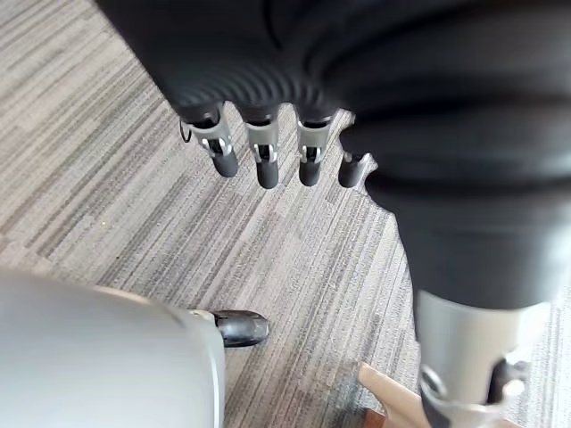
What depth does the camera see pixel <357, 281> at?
The depth is 565 mm.
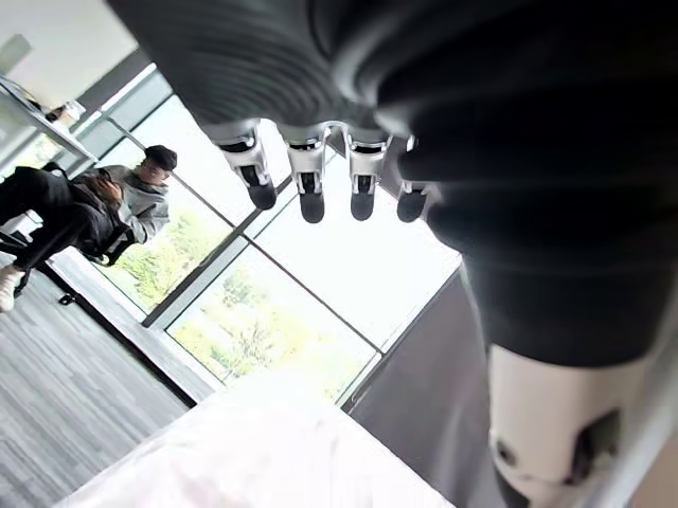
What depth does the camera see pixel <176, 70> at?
The depth is 66 mm.
